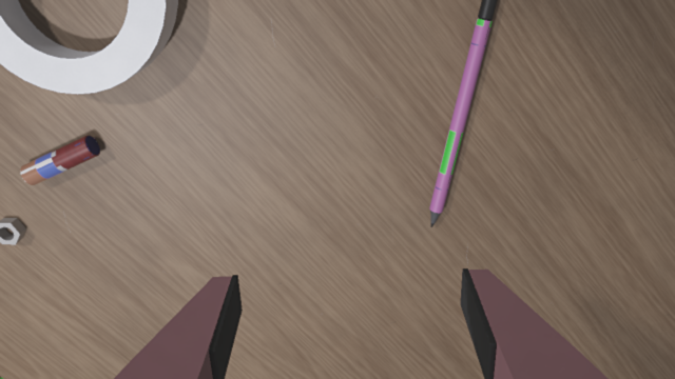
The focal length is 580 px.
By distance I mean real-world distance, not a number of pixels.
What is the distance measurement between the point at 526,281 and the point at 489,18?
0.597ft

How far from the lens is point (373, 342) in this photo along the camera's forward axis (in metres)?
0.42

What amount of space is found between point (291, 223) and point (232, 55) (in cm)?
11.6

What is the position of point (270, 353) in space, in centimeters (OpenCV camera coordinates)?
(-5.0, 12.2, 43.0)

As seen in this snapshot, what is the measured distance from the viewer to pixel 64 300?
1.370 ft

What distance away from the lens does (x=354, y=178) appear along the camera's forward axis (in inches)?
14.70

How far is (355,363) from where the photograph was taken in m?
0.43

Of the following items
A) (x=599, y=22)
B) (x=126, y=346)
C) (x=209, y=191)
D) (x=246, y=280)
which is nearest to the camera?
(x=599, y=22)

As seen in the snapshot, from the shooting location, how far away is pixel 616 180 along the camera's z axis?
1.207ft

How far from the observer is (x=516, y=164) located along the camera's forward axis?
14.41 inches

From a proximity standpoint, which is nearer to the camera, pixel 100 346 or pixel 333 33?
pixel 333 33

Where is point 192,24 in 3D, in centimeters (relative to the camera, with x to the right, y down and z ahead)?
(-8.5, -9.7, 33.9)

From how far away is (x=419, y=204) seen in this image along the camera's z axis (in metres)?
0.38

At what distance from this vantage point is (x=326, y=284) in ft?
1.33

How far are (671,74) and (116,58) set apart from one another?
0.32 m

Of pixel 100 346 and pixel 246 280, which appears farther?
pixel 100 346

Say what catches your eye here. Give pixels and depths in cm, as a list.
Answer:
- nut (15, 227): 38.7 cm
- pen (462, 106): 34.4 cm
- battery (60, 160): 36.0 cm

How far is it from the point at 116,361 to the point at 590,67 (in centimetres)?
38.8
